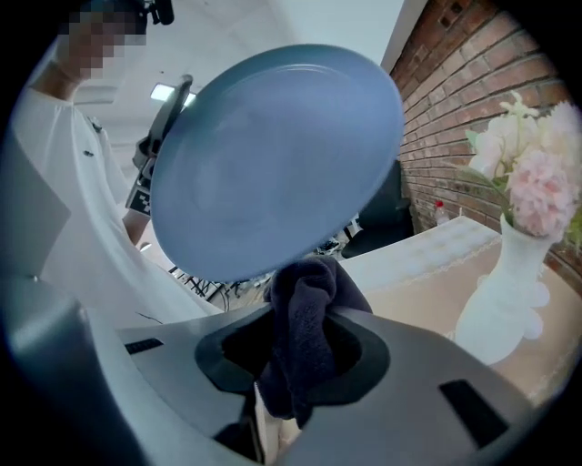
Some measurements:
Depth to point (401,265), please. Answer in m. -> 0.37
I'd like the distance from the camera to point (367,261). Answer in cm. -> 46
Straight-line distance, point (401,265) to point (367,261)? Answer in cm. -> 12
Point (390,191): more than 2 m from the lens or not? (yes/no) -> No
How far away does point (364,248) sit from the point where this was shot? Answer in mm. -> 1100
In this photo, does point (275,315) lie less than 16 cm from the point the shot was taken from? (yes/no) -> Yes
